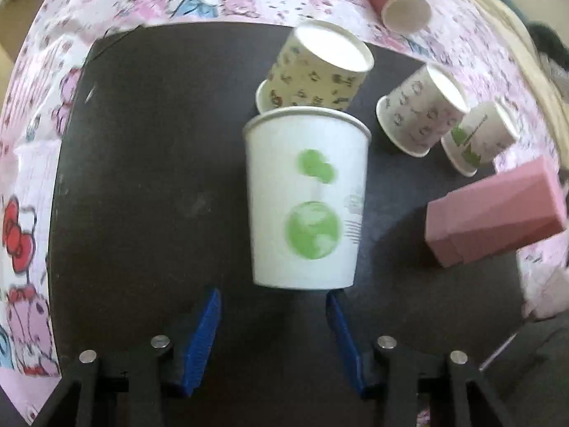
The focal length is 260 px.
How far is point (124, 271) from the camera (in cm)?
13.8
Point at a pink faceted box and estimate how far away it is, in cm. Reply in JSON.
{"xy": [467, 219], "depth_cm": 14.8}
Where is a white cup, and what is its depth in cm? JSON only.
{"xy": [306, 153], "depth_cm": 9.9}
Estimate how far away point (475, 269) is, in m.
0.204
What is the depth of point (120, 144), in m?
0.152
